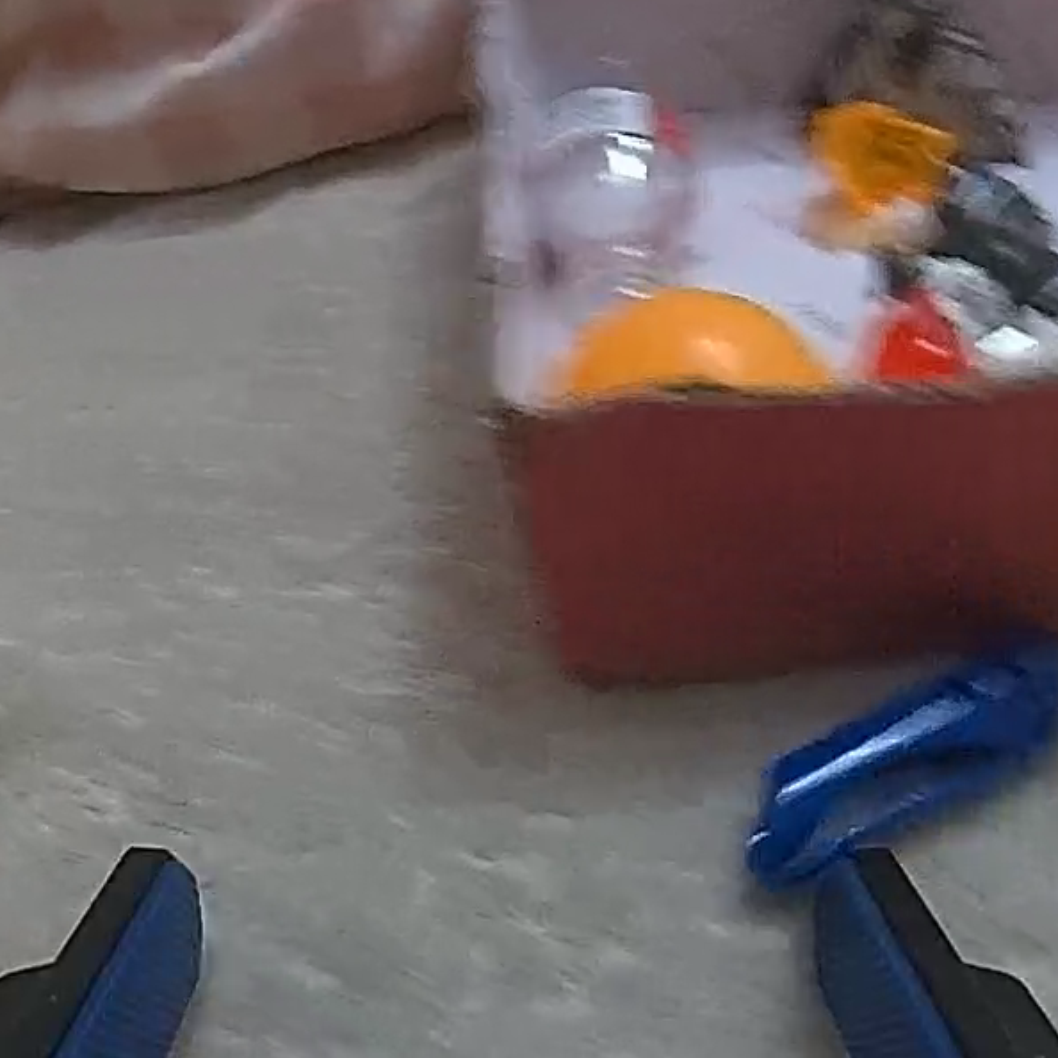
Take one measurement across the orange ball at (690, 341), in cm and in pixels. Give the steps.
True size ≈ 3.0 cm
Opposite edges: (573, 348), (802, 335)
Apparent size = sqrt((802 - 573)^2 + (348 - 335)^2) = 229 px
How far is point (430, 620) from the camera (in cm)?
15.6
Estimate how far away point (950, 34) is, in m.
0.190
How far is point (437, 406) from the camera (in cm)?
18.6
